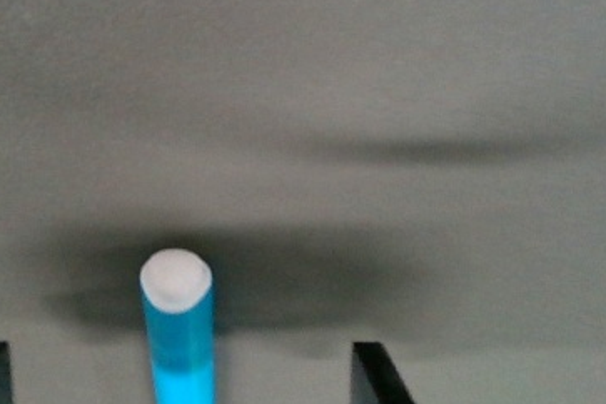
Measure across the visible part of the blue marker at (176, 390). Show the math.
Real size ≈ 1.5 cm
Opposite edges: (153, 392), (217, 389)
Apparent size = sqrt((217 - 153)^2 + (392 - 389)^2) = 64 px
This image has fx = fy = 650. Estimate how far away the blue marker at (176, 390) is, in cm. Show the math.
Distance from the camera = focal length * real size / apparent size = 650 * 1.5 / 64 = 15.2 cm
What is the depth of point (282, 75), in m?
0.11
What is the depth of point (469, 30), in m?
0.10
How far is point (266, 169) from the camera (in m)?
0.12
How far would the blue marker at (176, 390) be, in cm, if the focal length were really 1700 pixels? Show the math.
Distance from the camera = focal length * real size / apparent size = 1700 * 1.5 / 64 = 39.8 cm
